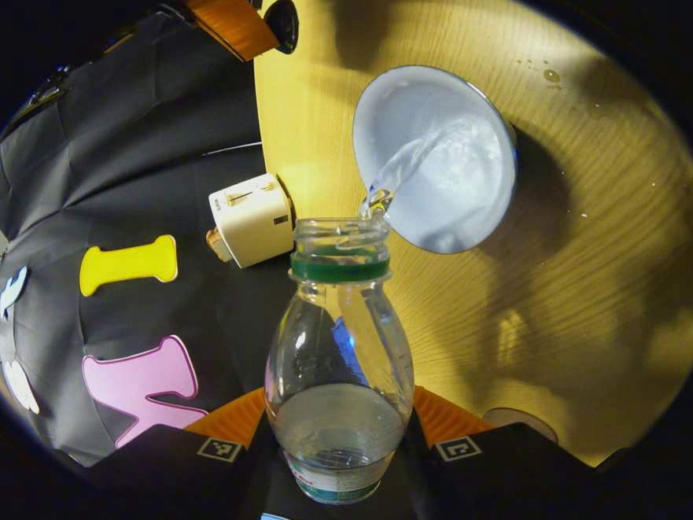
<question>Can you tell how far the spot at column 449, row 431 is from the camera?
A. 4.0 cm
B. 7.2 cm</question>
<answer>B</answer>
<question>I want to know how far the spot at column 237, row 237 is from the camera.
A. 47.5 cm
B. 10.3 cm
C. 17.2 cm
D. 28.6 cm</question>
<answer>A</answer>
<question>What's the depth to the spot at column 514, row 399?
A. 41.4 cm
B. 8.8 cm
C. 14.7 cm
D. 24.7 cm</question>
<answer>C</answer>
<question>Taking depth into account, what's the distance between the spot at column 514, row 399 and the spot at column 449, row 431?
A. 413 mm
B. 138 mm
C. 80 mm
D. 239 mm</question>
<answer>B</answer>
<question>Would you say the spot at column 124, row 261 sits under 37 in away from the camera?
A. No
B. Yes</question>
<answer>B</answer>
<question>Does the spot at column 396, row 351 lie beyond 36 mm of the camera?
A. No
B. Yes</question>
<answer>B</answer>
